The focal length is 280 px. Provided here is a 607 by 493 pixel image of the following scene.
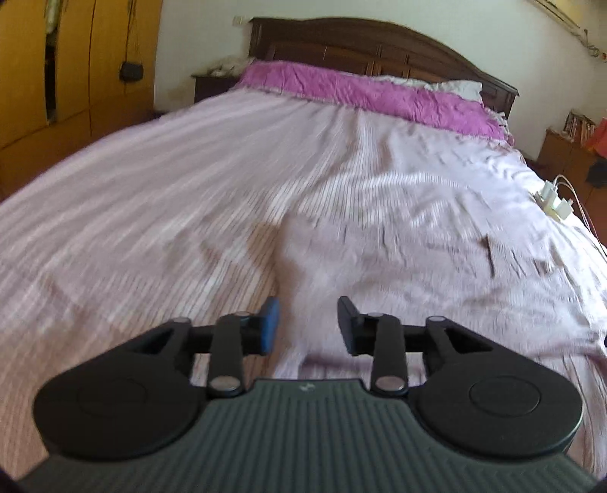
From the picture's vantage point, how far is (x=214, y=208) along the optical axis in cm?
35.6

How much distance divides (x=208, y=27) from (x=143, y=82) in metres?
0.743

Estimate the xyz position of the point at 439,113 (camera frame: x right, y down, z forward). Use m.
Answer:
(0.785, -0.729, 1.459)

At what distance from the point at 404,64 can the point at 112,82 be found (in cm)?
225.5

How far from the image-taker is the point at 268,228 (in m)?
0.337

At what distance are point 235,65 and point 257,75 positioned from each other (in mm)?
614

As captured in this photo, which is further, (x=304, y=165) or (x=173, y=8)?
(x=173, y=8)

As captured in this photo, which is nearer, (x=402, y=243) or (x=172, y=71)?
(x=402, y=243)

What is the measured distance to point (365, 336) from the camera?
10.4 cm

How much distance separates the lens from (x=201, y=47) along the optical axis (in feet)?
6.228

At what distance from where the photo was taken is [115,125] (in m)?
1.783

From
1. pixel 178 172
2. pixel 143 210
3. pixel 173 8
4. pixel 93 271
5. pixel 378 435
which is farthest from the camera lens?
pixel 173 8

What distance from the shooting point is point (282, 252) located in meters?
0.293

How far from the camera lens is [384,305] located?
0.823 ft

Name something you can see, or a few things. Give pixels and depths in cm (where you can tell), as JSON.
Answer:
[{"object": "checked bedspread", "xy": [151, 211], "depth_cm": 32.0}, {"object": "pink knit sweater", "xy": [398, 247], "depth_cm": 34.3}, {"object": "purple pillow", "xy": [372, 94], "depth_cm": 139.8}, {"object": "wooden wardrobe", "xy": [75, 68]}, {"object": "dark headboard", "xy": [379, 49], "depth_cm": 173.6}]

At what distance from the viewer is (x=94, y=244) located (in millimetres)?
247

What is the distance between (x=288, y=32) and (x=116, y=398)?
2.320m

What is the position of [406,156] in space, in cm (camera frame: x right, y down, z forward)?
(28.1, -22.3, 75.7)
